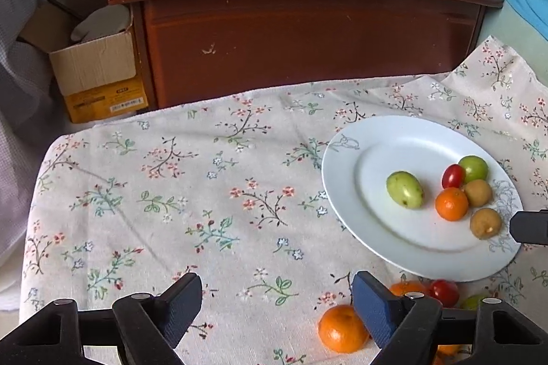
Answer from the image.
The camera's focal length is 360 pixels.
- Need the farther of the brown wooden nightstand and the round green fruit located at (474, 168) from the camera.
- the brown wooden nightstand
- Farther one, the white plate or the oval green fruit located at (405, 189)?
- the white plate
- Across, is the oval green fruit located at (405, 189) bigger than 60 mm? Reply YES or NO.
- NO
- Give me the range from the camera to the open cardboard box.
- 438 mm
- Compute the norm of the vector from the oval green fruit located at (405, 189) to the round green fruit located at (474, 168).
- 83 mm
